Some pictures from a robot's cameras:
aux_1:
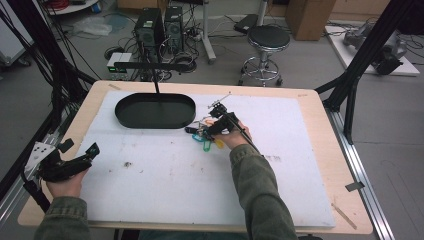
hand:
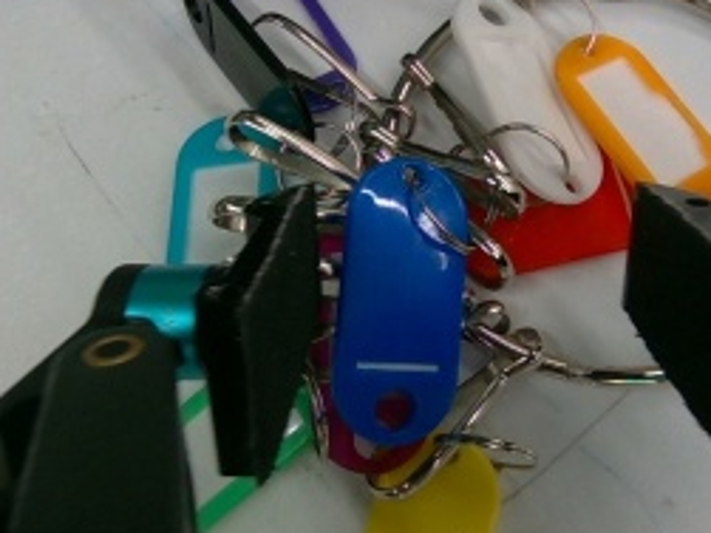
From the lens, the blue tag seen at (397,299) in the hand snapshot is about 9.8 centimeters away.
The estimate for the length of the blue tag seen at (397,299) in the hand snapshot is 4.8 centimeters.
